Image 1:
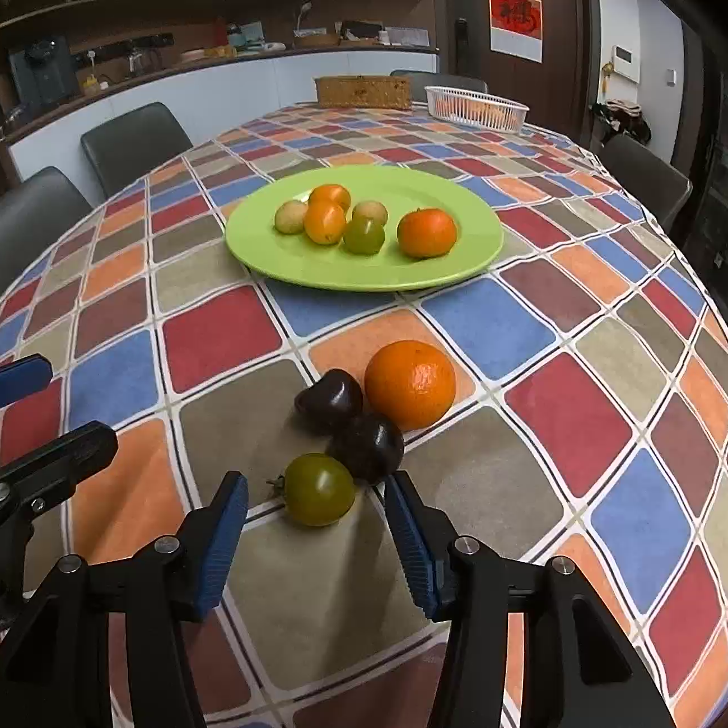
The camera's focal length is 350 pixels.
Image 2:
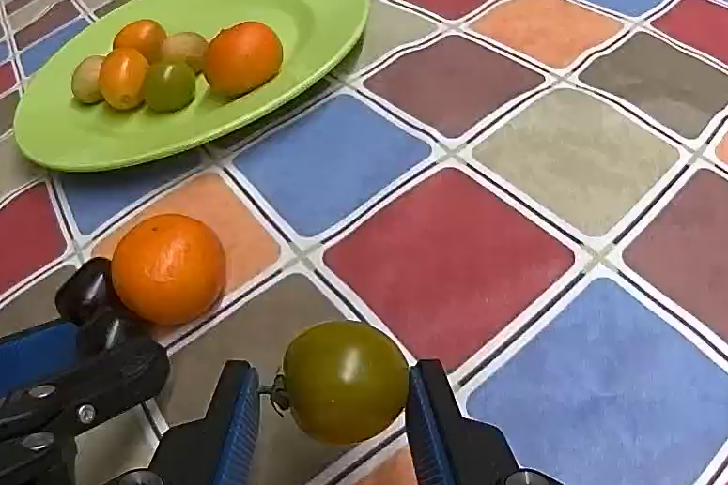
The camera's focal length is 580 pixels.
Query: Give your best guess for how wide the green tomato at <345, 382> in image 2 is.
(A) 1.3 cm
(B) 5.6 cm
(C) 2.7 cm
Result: (C) 2.7 cm
